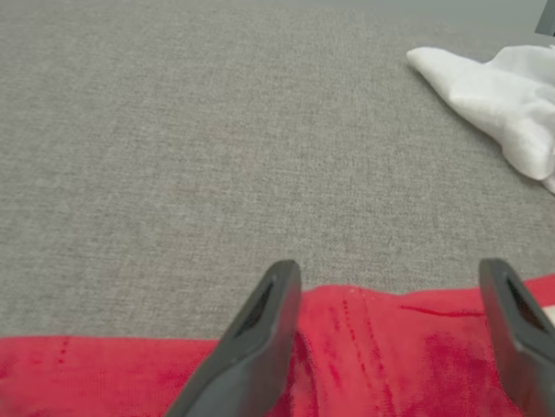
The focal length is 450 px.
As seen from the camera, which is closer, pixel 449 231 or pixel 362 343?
pixel 362 343

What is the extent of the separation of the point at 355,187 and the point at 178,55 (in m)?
0.12

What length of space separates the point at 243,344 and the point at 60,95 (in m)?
0.17

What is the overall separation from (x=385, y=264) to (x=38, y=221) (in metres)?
0.11

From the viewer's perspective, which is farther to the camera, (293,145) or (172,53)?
(172,53)

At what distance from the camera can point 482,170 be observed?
0.17 metres

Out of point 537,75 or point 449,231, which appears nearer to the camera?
point 449,231

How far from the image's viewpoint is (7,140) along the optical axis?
19.1 cm

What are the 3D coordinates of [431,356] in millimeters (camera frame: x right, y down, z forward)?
(34, 33, 97)

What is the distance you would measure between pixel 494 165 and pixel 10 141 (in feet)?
0.60

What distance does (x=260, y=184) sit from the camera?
0.560 feet

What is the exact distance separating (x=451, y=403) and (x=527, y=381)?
1.06 inches

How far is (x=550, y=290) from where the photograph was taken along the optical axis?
104 millimetres

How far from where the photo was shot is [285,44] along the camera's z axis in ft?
0.82

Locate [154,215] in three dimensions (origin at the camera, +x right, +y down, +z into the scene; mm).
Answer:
(-39, 2, 162)

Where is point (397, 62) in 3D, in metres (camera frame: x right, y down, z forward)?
(0.062, -0.078, 0.237)

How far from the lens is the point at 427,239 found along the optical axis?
0.490ft

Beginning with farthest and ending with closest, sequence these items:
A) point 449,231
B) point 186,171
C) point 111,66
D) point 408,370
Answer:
point 111,66 → point 186,171 → point 449,231 → point 408,370

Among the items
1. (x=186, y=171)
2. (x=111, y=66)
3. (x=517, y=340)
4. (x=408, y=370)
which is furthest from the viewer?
(x=111, y=66)

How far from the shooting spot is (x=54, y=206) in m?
0.17

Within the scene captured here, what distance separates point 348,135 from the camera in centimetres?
19.0

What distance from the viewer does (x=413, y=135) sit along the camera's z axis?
0.622 ft

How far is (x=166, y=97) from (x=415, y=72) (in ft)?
0.39
